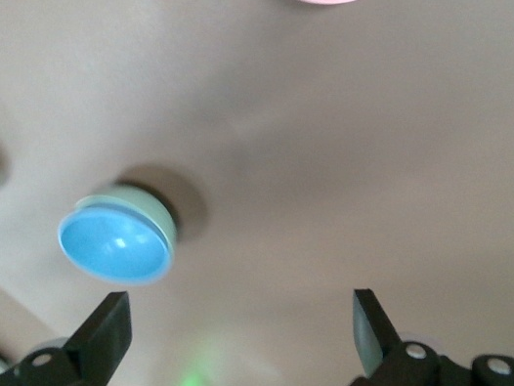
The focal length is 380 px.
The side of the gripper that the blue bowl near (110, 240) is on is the left.
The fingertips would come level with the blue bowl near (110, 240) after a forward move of 12.9 inches.
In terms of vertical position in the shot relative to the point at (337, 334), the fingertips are further up.
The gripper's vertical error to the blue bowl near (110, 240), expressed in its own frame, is 3.5 inches down.
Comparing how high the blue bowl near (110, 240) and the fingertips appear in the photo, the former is higher.
